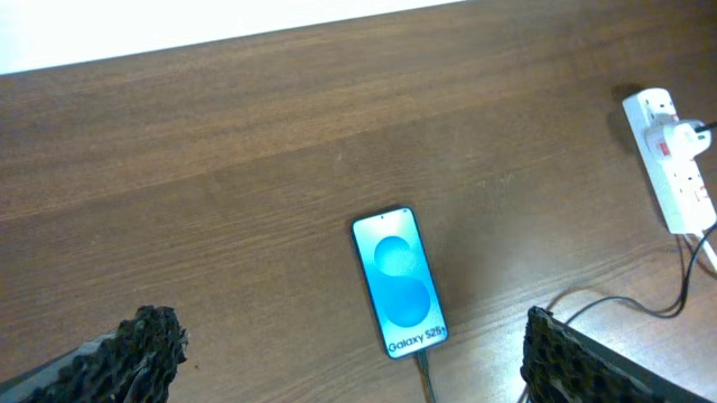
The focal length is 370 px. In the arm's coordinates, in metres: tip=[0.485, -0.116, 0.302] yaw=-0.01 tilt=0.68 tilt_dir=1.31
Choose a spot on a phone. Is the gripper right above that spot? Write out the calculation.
Phone: pixel (400, 281)
Going straight down, the gripper lands at: (300, 287)
Offset right in the picture ≈ 0.112 m
Offset up in the picture ≈ 0.008 m
Picture right, in the arm's axes = (cos(yaw), sin(yaw)) = (cos(-0.01), sin(-0.01)) = (1.000, -0.010)
Picture up, in the arm's axes = (-sin(yaw), cos(yaw)) = (0.010, 1.000)
Move = offset right · picture right + offset up · picture up = 0.112 · (1.000, -0.010) + 0.008 · (0.010, 1.000) = (0.112, 0.007) m
Goal = tip + move = (0.485, -0.116) + (0.112, 0.007) = (0.597, -0.109) m
Distance to move = √(0.112² + 0.007²) = 0.112 m
Lined up (within 0.02 m)? 0.112 ≥ 0.02, so no
